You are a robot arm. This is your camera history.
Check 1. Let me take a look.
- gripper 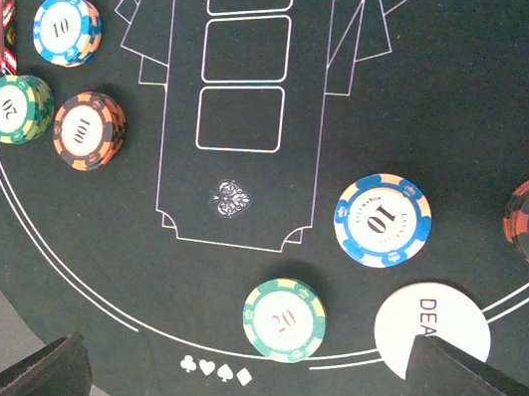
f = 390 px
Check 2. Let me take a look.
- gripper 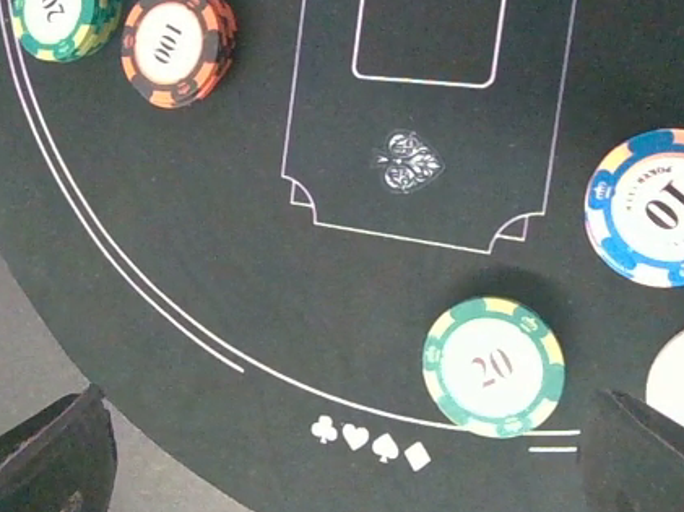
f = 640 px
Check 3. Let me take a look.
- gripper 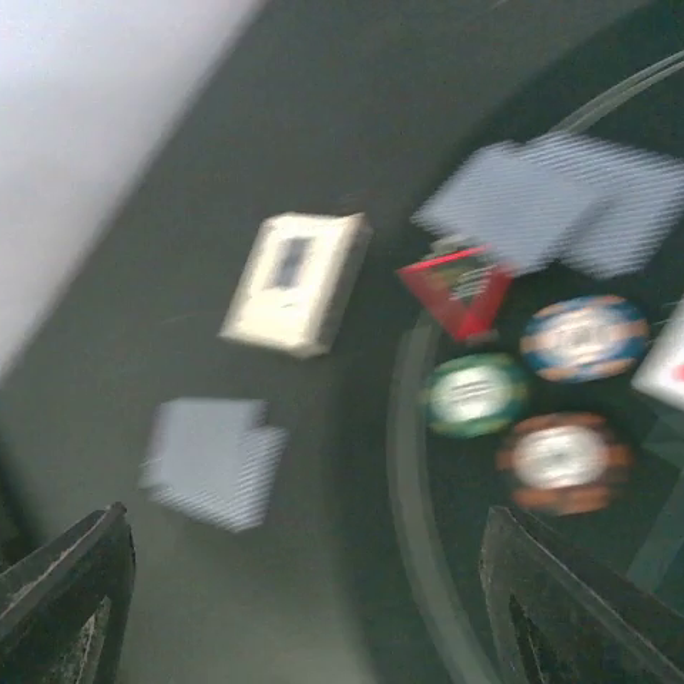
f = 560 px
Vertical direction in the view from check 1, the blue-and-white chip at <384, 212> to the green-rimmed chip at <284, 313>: down.
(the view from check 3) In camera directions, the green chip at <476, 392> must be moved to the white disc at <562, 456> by 1.1 in right, 1.0 in down and 1.2 in back.
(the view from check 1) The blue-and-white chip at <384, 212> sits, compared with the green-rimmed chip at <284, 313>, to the right in the photo.
